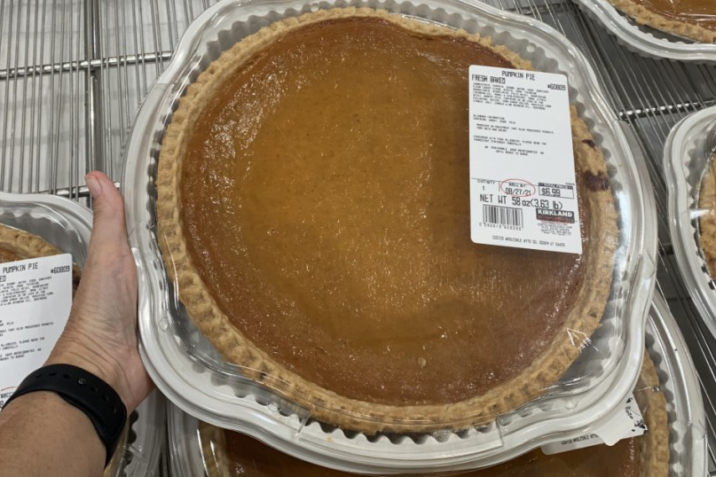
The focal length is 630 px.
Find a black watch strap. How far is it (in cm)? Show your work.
Location: (82, 399)
Opposite edges: (35, 371), (124, 426)
Apparent size = √((124 - 35)² + (426 - 371)²) = 105 px
Actual size ≈ 5.7 cm
Distance = focal length × actual size / apparent size = 630 × 5.7 / 105 = 34.2 cm
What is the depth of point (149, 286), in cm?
37.4
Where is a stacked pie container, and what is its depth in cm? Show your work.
Location: (657, 351)
Opposite edges: (170, 445), (701, 394)
Apparent size = √((701 - 170)² + (445 - 394)²) = 533 px
Actual size ≈ 37.3 cm
Distance = focal length × actual size / apparent size = 630 × 37.3 / 533 = 44.1 cm
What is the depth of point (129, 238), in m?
0.386
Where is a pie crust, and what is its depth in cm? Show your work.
Location: (641, 395)
Opposite edges: (204, 461), (665, 425)
Apparent size = √((665 - 204)² + (461 - 425)²) = 462 px
Actual size ≈ 31.9 cm
Distance = focal length × actual size / apparent size = 630 × 31.9 / 462 = 43.5 cm
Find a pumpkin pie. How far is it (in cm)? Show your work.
Location: (367, 230)
Opposite edges: (203, 74), (541, 394)
Apparent size = √((541 - 203)² + (394 - 74)²) = 465 px
Actual size ≈ 29.6 cm
Distance = focal length × actual size / apparent size = 630 × 29.6 / 465 = 40.1 cm
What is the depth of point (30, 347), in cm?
39.6
